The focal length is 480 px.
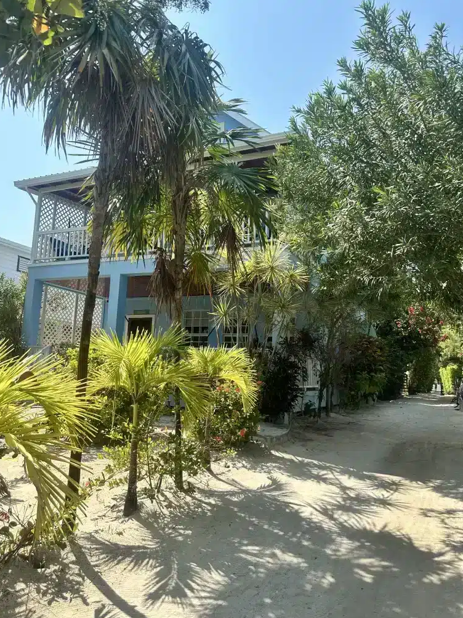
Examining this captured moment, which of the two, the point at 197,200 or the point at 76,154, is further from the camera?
the point at 197,200

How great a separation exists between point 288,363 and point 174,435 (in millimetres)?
5104

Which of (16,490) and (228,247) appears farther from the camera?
(228,247)

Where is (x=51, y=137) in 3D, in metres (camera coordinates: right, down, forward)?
(-1.86, -1.77, 5.00)

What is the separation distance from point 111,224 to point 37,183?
9424 mm

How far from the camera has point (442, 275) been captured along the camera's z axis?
18.0 ft

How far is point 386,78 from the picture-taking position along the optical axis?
617 cm

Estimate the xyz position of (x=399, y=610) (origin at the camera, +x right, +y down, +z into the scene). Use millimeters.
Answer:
(1144, 2053, 3298)

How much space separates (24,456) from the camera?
2.30 meters

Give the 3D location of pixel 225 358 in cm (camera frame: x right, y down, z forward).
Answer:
(-8, 64, 624)

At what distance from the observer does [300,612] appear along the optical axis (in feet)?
10.8

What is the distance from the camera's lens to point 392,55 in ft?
19.9

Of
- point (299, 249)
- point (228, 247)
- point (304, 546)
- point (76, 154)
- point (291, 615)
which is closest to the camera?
point (291, 615)

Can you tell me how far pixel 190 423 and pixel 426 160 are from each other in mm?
3952

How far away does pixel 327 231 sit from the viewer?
651 centimetres

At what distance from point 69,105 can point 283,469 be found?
5.60 m

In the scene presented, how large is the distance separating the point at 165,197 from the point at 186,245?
1098 mm

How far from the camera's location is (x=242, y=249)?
10.2 m

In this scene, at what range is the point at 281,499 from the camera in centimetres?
582

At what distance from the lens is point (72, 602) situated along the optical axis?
133 inches

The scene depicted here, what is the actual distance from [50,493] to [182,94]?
429cm

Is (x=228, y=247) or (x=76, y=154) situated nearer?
(x=76, y=154)

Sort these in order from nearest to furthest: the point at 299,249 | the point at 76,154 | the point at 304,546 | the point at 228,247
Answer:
the point at 304,546 → the point at 76,154 → the point at 228,247 → the point at 299,249
